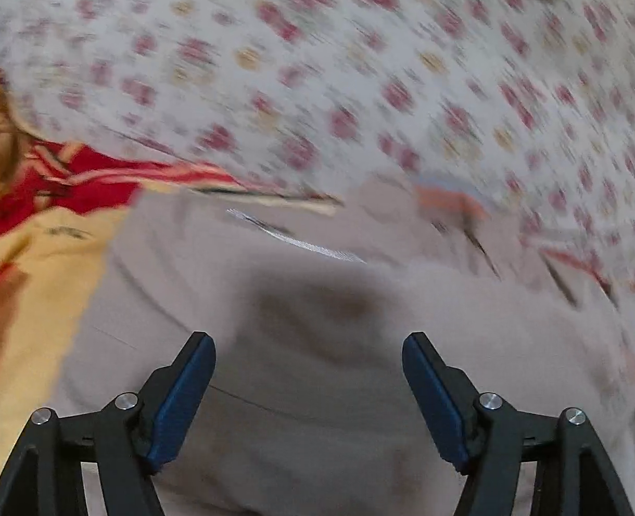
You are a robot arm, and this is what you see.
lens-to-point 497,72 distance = 0.258 m.
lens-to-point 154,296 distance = 0.172 m.
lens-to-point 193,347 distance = 0.099 m.
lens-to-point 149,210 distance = 0.199 m.
